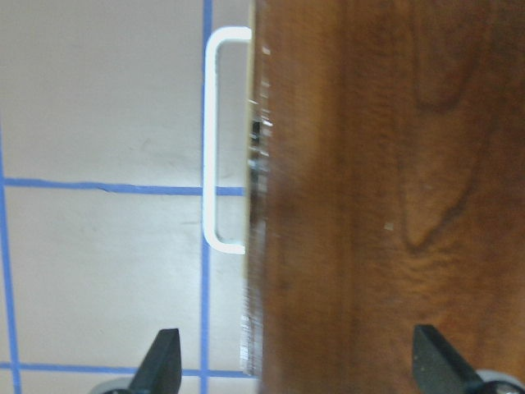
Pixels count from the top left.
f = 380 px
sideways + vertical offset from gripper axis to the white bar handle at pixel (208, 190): Go 8.0 cm to the left and 3.4 cm up.
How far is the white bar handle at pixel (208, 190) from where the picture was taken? Somewhere near 44.2 cm.
